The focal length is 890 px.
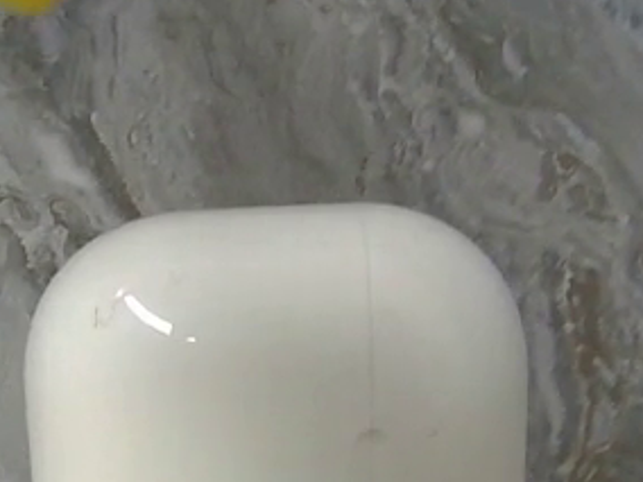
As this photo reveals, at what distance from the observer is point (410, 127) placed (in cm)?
50.3

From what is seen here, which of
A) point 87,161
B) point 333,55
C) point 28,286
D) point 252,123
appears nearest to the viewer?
point 28,286

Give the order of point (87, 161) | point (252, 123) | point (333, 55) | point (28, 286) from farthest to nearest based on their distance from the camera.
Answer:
point (333, 55) → point (252, 123) → point (87, 161) → point (28, 286)

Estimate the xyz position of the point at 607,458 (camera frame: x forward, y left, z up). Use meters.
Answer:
(0.430, -0.137, -0.105)

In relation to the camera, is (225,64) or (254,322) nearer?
(254,322)

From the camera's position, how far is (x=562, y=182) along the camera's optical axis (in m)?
0.518

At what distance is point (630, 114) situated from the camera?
0.569 metres

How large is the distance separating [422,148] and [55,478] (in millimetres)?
435

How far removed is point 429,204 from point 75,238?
18.7cm

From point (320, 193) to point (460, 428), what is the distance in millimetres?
385

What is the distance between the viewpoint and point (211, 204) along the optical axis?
17.13 inches

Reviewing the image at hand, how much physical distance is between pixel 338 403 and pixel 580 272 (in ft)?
1.430

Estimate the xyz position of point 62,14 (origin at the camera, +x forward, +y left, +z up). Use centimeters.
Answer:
(46.8, 13.9, 12.1)

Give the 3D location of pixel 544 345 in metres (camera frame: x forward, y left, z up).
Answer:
(0.454, -0.112, -0.053)

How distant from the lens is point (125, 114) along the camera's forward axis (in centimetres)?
44.7

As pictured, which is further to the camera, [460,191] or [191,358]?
[460,191]

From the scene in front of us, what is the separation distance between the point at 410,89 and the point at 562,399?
0.196m

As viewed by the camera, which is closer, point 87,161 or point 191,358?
point 191,358

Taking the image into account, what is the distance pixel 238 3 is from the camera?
0.513 m

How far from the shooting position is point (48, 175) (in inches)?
16.31

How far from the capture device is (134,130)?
1.454ft

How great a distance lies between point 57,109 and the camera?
17.13 inches
